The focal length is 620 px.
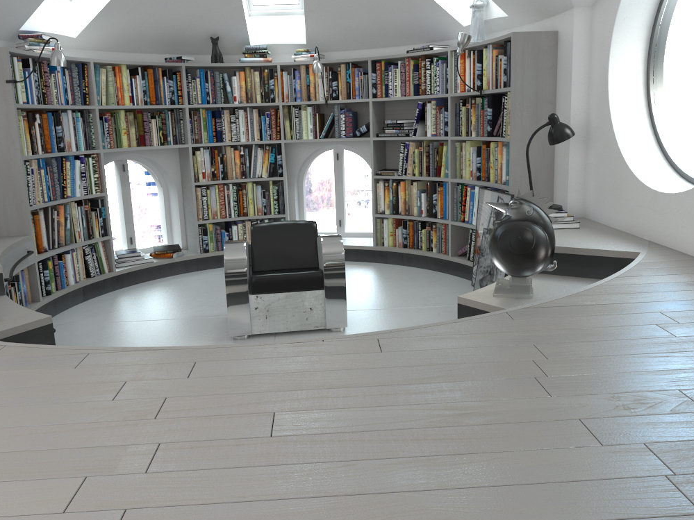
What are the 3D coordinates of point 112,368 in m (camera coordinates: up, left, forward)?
(-0.35, 0.76, 2.01)

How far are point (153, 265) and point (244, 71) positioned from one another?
7.03ft

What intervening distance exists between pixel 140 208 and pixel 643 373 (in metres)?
24.7

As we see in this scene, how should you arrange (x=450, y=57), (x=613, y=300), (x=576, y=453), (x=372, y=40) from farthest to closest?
(x=372, y=40)
(x=450, y=57)
(x=613, y=300)
(x=576, y=453)

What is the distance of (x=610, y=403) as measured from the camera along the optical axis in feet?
5.41

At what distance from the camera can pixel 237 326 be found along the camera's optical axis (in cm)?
422

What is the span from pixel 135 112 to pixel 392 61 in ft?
8.28

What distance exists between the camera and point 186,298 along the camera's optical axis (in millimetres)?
5329

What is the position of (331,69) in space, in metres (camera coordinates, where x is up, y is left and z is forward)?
(1.95, 0.16, 6.23)

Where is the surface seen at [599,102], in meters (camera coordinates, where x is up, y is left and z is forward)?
(1.08, -1.73, 4.19)

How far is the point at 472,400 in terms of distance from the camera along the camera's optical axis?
1699 millimetres

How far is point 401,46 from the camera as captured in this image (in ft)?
20.0

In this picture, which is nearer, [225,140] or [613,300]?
[613,300]

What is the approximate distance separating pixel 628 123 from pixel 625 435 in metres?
3.10

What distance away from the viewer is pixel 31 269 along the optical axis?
4681 mm

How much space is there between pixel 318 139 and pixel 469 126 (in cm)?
164

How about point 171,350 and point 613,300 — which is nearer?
point 171,350

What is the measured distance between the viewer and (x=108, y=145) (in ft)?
18.0

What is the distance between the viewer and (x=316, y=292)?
4251 millimetres

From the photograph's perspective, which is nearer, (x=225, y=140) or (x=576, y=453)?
(x=576, y=453)

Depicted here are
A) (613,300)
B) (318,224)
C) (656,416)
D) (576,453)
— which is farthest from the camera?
(318,224)

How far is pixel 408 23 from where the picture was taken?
5.73m

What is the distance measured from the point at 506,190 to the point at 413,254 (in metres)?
1.46
